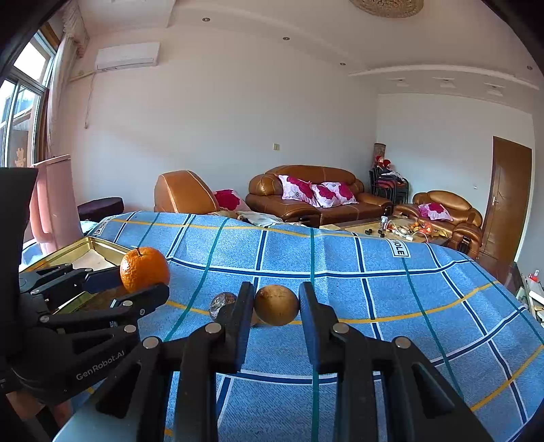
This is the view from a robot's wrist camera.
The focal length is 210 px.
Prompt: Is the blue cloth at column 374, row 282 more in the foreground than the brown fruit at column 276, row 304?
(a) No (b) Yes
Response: (a)

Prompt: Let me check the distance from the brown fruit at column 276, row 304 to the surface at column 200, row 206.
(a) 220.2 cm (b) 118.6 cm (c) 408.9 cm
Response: (b)

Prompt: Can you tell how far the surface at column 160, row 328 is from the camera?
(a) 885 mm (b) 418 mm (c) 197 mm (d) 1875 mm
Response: (c)

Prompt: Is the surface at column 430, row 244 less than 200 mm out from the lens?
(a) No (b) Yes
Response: (a)

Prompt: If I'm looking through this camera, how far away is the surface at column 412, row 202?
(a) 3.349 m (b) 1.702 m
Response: (a)

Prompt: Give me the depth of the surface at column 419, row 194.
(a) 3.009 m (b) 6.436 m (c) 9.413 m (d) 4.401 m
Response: (a)

